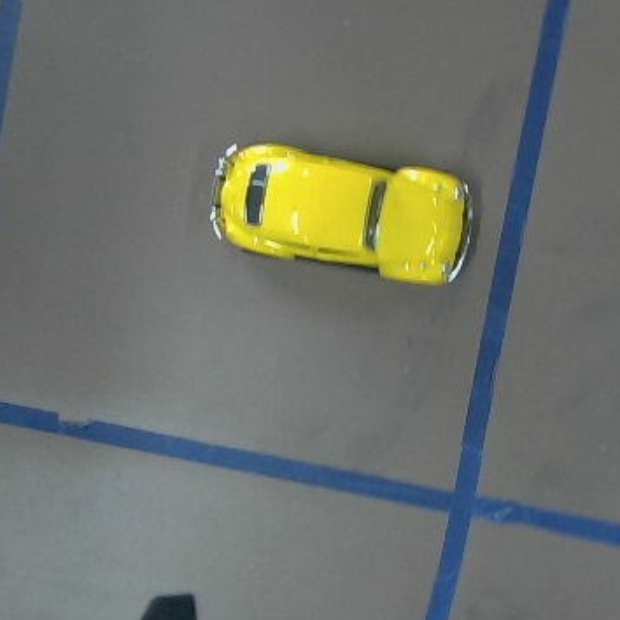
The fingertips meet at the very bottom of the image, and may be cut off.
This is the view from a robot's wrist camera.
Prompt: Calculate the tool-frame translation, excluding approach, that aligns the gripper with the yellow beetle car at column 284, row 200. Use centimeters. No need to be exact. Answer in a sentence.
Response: Move 5 cm left and 8 cm up to align with the yellow beetle car at column 284, row 200.

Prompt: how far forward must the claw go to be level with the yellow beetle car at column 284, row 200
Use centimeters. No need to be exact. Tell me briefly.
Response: 19 cm ahead.

